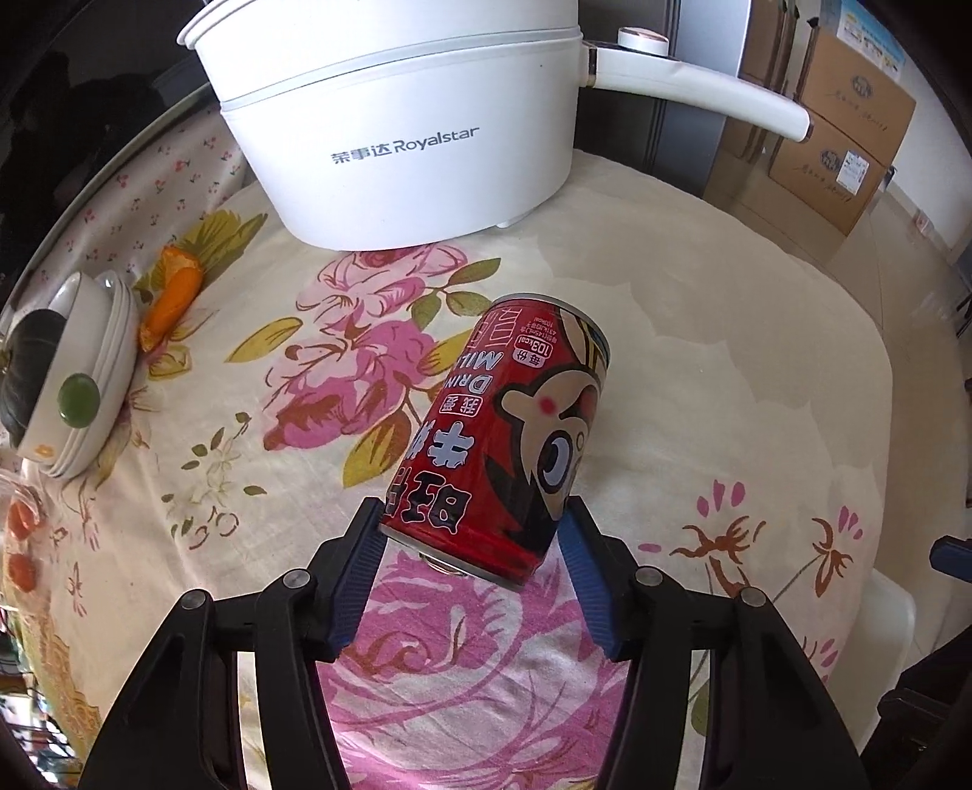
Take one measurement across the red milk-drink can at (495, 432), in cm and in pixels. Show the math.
Actual span ~ 4.7 cm
Edges: (432, 402), (576, 471)
Span in the image = sqrt((576 - 432)**2 + (471 - 402)**2) = 160 px
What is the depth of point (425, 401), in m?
0.159
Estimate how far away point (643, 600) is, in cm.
6.8
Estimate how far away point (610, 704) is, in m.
0.099
